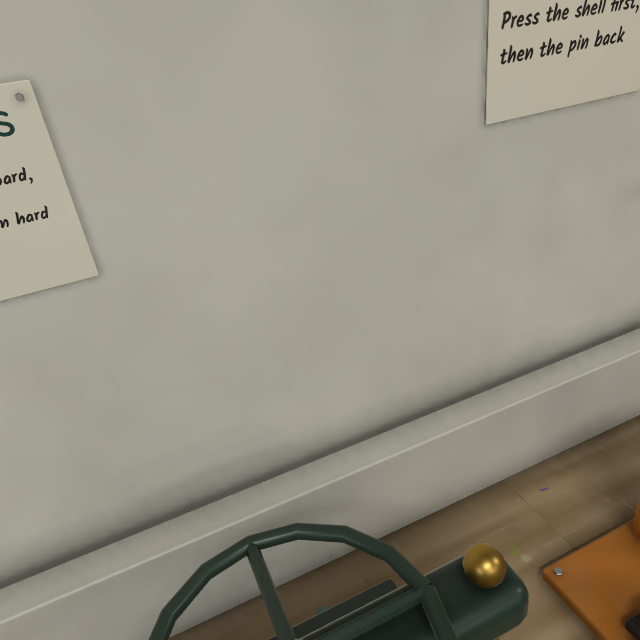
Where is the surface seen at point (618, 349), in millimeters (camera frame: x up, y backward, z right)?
(-40, -724, 406)

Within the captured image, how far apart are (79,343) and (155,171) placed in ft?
0.532

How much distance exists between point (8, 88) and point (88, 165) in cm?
6.9

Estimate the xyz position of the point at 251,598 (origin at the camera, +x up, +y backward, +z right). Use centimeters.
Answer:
(-31.6, -60.4, -7.8)

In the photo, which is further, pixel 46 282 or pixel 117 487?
pixel 117 487

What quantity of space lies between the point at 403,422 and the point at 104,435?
1.143 ft

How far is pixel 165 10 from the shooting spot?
0.387 meters

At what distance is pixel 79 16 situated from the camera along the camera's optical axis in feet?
1.207

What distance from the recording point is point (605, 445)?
0.742 metres

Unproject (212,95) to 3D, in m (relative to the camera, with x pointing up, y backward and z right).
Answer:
(0.178, -0.423, -0.085)

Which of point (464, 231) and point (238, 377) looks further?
point (464, 231)

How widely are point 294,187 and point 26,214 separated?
21.8 centimetres

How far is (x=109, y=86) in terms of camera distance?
15.43 inches

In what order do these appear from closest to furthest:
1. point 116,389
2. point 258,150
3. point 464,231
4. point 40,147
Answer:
point 40,147 → point 258,150 → point 116,389 → point 464,231

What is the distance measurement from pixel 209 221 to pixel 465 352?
0.361 meters

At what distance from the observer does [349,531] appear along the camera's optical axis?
37.6 cm

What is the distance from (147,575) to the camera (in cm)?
52.8

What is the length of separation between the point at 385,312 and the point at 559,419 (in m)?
0.308

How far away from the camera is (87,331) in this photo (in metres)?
0.459

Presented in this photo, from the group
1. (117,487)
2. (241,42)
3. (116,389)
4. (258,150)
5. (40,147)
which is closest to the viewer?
(40,147)

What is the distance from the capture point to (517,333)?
26.91 inches

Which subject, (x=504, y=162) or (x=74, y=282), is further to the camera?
(x=504, y=162)

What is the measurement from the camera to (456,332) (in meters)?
0.639
